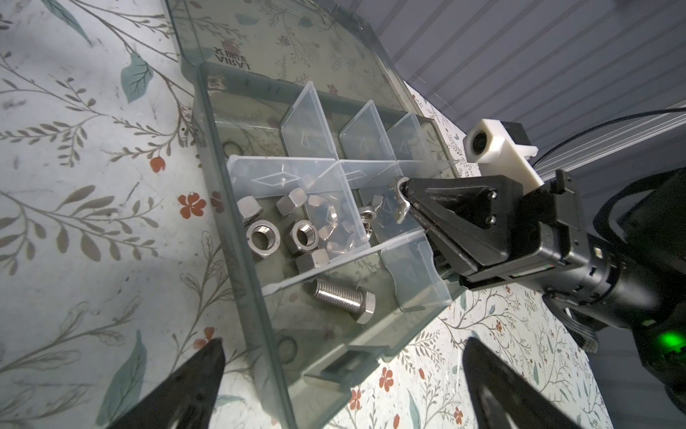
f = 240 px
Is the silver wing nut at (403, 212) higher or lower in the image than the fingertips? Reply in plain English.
The silver wing nut at (403, 212) is higher in the image.
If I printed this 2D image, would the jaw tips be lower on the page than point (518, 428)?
Nope.
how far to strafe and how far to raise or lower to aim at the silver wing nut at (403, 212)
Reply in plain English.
Move the gripper 4.6 cm right and 0.6 cm up.
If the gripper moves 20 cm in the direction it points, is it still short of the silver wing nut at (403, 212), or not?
nope
